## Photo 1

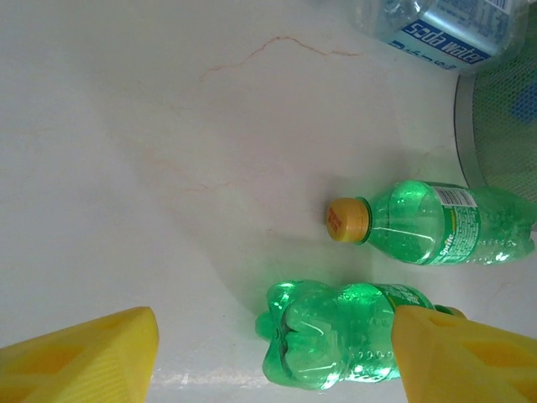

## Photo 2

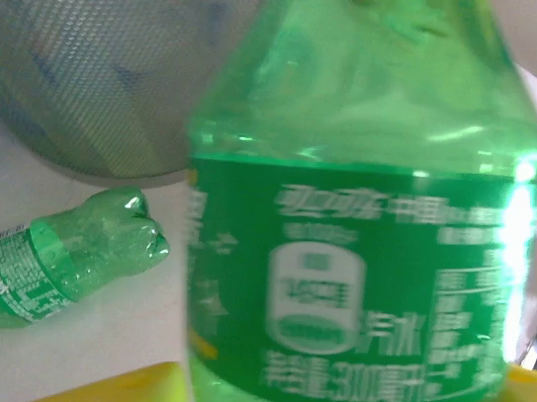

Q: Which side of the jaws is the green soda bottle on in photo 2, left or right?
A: left
